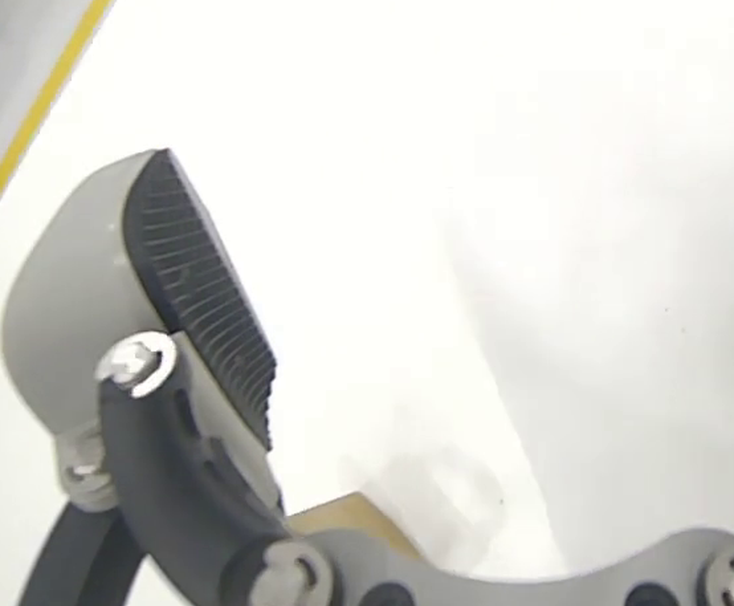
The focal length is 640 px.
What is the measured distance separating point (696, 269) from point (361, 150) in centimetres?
13.7

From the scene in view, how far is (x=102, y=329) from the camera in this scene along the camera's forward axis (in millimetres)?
96

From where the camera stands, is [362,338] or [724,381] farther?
[362,338]

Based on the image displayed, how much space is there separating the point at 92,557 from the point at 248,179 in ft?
0.719

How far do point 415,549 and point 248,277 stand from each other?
128 millimetres

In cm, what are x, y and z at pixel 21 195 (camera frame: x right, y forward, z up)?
(-19.9, 41.8, 6.5)

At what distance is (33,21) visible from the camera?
222.7cm

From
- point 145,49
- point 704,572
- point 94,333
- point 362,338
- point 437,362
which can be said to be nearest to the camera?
point 704,572

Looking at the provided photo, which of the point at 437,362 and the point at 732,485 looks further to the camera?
the point at 437,362

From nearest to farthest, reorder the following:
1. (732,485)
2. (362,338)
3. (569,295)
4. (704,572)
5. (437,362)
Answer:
1. (704,572)
2. (732,485)
3. (569,295)
4. (437,362)
5. (362,338)

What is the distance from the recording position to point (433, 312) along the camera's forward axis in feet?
0.746

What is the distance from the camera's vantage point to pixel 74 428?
0.320 ft

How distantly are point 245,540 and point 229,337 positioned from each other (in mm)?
40

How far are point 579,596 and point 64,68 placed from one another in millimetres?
2317

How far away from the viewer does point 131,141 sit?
13.85 inches

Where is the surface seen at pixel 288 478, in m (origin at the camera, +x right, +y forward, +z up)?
(-0.028, 0.271, -0.065)

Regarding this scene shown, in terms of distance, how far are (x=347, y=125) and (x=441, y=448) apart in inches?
5.01

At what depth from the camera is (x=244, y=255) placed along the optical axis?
11.47 inches

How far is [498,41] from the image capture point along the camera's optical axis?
0.687ft

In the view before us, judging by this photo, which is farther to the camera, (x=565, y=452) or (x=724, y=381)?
(x=565, y=452)

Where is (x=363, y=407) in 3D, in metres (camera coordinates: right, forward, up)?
(0.000, 0.247, -0.037)

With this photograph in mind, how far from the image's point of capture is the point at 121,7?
1.214 feet

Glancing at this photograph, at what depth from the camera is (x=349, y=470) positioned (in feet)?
0.827
